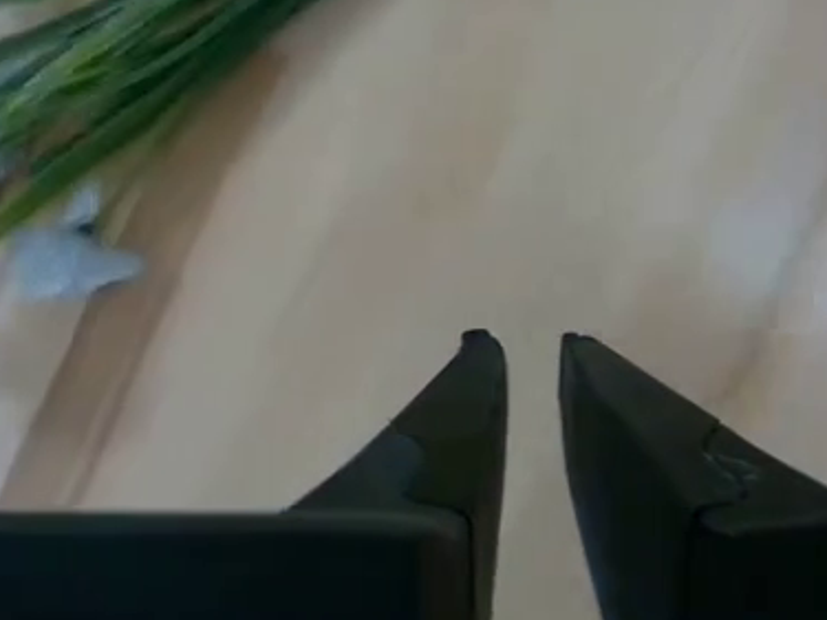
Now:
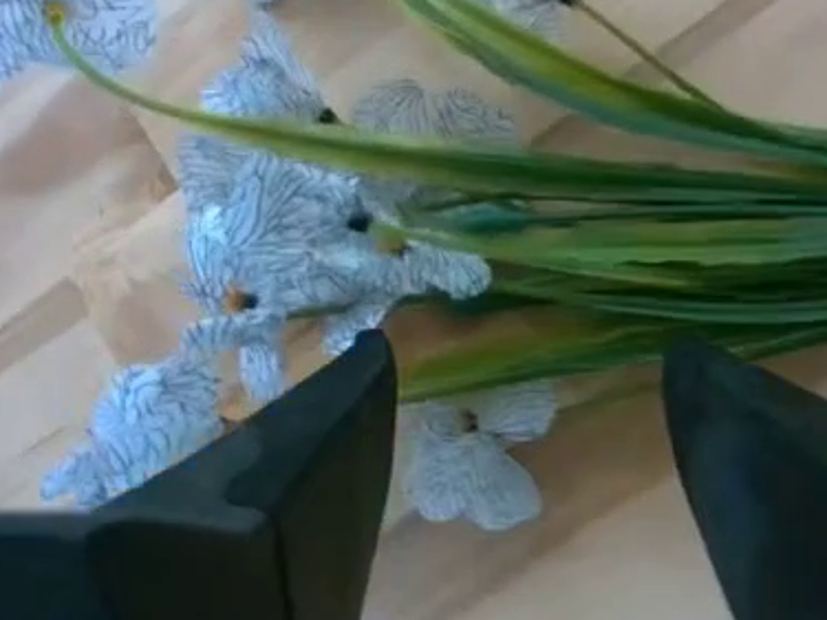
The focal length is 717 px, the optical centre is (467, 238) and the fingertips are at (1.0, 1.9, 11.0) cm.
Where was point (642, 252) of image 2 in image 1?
[78, 62]
